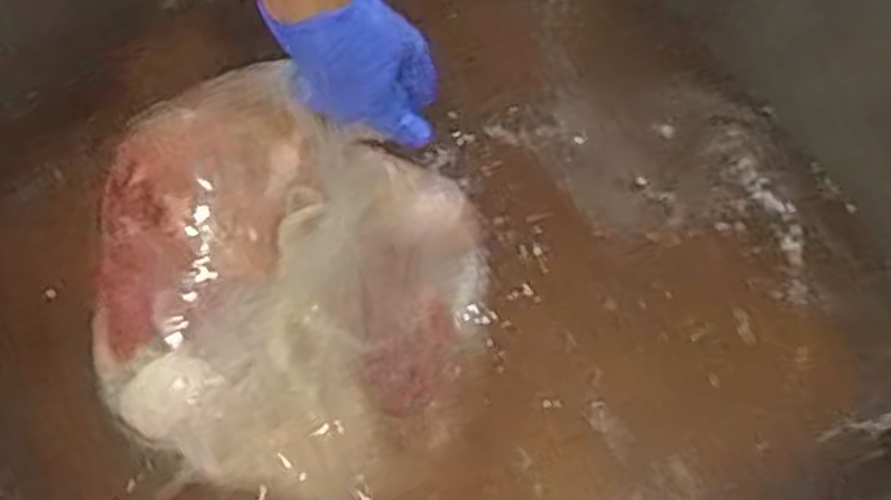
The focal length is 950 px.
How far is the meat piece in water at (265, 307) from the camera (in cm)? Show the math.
Endpoints: (289, 63), (289, 495)
Real span ≈ 30.1 cm
Apparent span = 495 - 63 = 432 px
Distance = focal length · real span / apparent span = 950 · 30.1 / 432 = 66.2 cm
